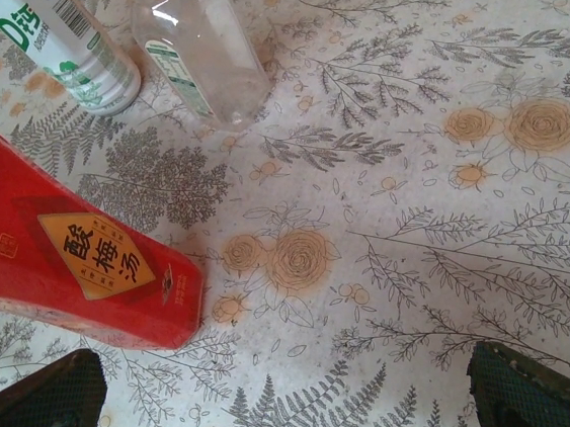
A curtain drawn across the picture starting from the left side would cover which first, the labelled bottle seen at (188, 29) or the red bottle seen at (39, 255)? The red bottle.
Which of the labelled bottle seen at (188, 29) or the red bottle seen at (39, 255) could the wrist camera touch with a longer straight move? The labelled bottle.
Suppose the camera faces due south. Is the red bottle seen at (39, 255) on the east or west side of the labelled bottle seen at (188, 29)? East.
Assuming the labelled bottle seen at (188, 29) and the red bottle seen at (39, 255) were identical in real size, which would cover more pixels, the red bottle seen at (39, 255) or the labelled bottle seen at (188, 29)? The red bottle.
